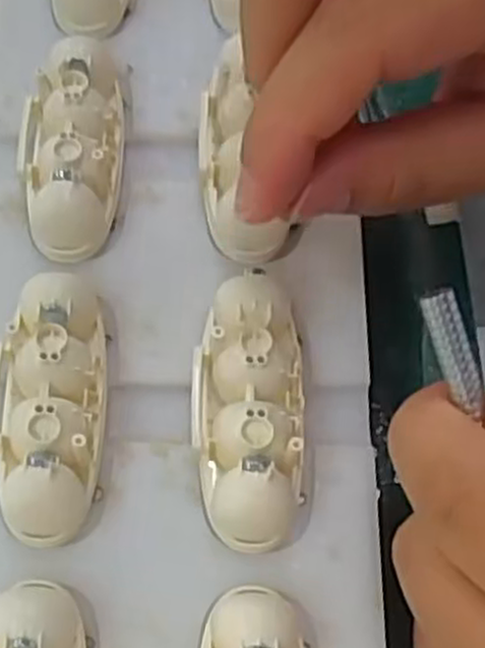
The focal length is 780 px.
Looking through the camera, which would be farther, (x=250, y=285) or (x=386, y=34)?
(x=250, y=285)

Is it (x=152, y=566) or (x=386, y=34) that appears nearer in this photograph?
(x=386, y=34)

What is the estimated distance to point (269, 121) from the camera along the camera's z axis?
154mm

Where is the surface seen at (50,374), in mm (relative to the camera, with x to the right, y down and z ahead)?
(-43, 12, 173)

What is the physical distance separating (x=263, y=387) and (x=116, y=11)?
126 mm

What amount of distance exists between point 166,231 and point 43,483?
77 millimetres

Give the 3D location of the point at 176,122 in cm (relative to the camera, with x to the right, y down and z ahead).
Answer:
(-1.9, -5.3, 22.5)

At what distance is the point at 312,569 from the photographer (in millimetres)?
168

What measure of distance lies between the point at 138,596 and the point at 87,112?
4.87 inches

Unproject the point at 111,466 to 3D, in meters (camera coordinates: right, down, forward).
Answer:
(-0.031, 0.033, 0.178)

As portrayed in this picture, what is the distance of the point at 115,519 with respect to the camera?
6.69 inches

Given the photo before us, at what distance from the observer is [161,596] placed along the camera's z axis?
6.42 inches

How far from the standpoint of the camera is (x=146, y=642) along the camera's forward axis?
0.158 meters

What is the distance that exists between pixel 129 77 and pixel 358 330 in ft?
0.326

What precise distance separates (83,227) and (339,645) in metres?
0.116

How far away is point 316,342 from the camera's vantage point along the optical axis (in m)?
0.195

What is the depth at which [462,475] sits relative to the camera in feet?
0.445

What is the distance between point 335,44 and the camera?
0.145m

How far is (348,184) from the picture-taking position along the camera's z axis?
0.167 meters

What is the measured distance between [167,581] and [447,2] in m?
0.120
